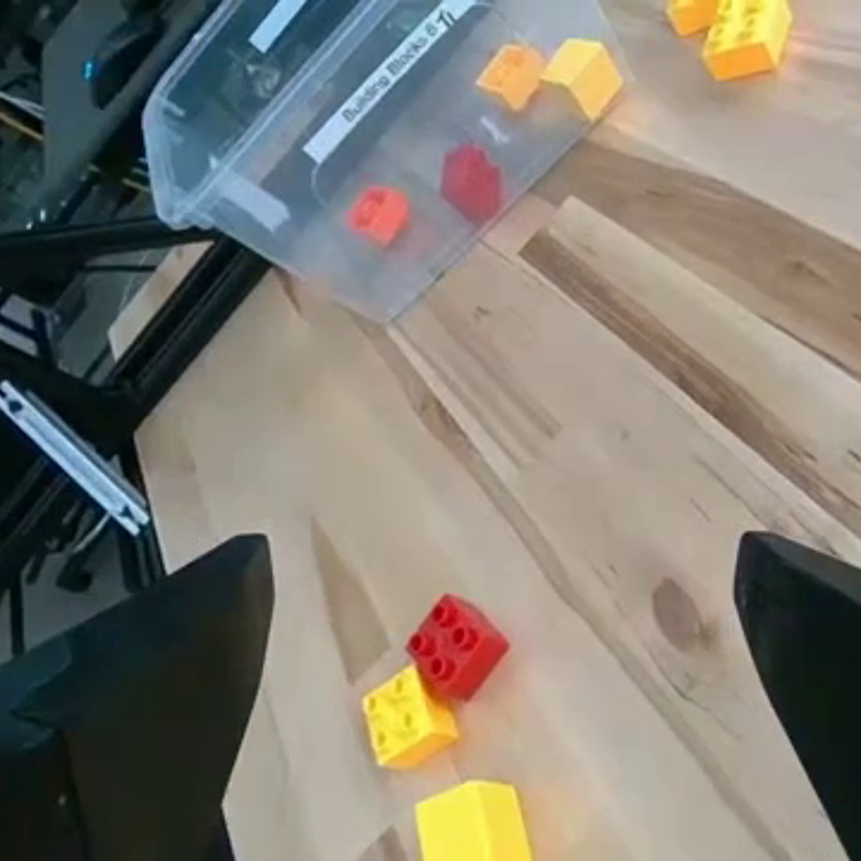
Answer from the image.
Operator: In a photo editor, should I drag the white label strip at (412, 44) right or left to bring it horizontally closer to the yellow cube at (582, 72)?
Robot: Right.
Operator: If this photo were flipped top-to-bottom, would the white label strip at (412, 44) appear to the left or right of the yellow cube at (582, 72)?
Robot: Left.
